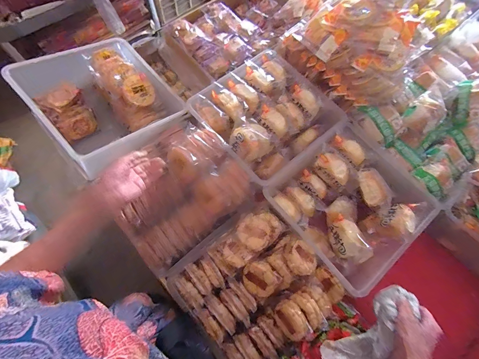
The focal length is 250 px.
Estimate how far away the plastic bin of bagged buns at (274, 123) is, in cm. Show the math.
Edges: (228, 72), (307, 147)
True span ≈ 28.3 cm
Apparent span = √((307 - 228)² + (147 - 72)²) = 109 px
Depth = focal length · true span / apparent span = 250 · 28.3 / 109 = 64.9 cm
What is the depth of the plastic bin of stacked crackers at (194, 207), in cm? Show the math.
Edges: (126, 235), (228, 146)
True span ≈ 31.6 cm
Apparent span = √((228 - 126)² + (235 - 146)²) = 135 px
Depth = focal length · true span / apparent span = 250 · 31.6 / 135 = 58.5 cm
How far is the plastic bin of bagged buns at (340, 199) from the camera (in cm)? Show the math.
Edges: (299, 153), (402, 255)
True span ≈ 34.8 cm
Apparent span = √((402 - 299)² + (255 - 153)²) = 145 px
Depth = focal length · true span / apparent span = 250 · 34.8 / 145 = 60.0 cm
